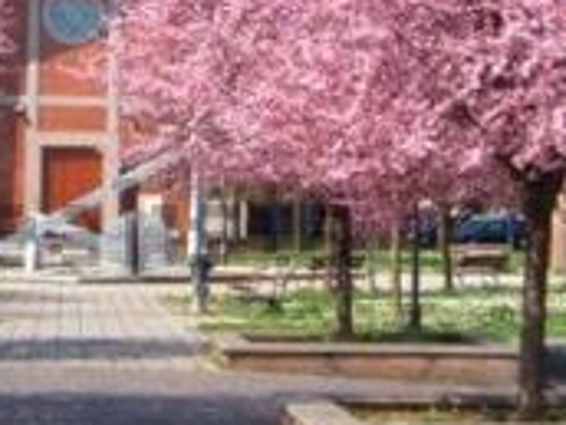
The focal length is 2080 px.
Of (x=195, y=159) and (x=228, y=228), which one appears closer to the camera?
(x=195, y=159)

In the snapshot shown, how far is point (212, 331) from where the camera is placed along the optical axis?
27.7 metres

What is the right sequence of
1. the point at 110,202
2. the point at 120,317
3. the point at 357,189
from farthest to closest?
1. the point at 110,202
2. the point at 120,317
3. the point at 357,189

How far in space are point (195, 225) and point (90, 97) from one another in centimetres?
3402

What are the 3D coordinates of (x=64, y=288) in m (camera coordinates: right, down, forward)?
(-4.57, 1.58, 43.30)

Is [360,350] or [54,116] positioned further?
[54,116]

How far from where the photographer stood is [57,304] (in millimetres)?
35984

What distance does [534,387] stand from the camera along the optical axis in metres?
14.1

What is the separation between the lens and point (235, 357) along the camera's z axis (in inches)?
848

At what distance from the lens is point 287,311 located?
32.2 meters

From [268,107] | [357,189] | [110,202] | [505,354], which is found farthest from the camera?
[110,202]

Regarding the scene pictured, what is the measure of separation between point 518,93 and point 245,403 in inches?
234

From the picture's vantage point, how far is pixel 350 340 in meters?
22.5

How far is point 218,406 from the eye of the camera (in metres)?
17.5

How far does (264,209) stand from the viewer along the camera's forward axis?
231 feet

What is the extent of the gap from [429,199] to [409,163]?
464 centimetres

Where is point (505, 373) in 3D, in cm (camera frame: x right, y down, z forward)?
(220, 161, 2094)

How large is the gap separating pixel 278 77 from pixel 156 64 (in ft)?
29.5

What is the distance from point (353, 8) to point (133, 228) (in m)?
36.2

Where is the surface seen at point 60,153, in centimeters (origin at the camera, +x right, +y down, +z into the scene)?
(-738, -197, 6889)

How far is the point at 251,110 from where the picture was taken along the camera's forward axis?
14.4m

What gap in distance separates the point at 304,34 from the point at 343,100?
590 mm

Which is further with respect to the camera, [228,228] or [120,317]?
[228,228]
